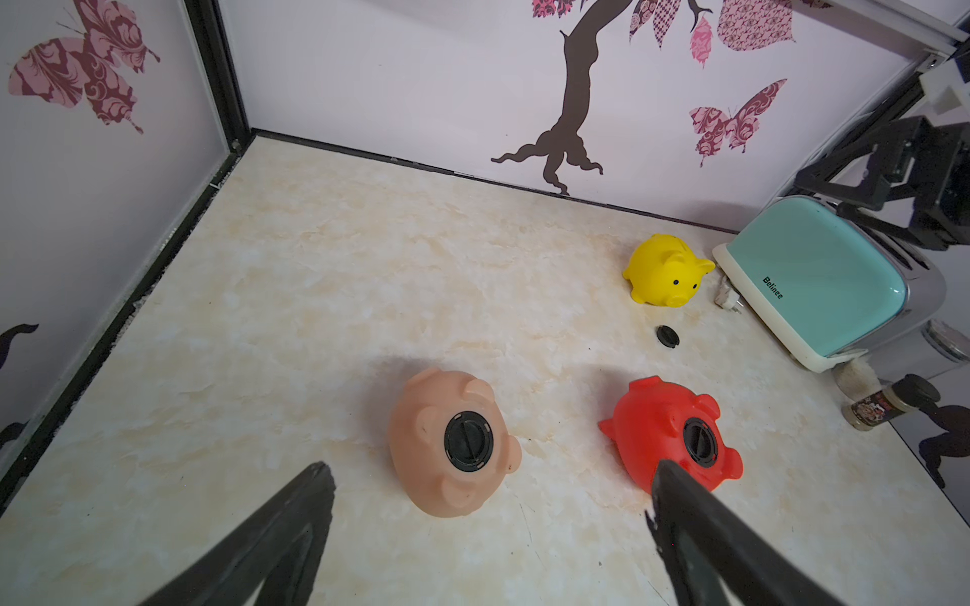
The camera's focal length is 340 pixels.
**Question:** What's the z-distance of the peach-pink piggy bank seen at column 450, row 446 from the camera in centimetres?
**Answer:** 27.4 cm

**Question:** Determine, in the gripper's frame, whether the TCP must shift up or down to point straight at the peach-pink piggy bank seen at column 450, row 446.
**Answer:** Down

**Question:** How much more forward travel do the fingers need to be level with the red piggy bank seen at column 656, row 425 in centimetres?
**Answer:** 18.8 cm

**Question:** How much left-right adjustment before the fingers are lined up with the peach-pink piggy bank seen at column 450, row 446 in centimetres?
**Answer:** Left: 3.0 cm

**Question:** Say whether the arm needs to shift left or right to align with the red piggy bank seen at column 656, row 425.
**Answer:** Right

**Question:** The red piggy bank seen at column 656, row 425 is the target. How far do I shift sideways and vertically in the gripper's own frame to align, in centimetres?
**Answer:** Right: 17.2 cm, down: 18.3 cm

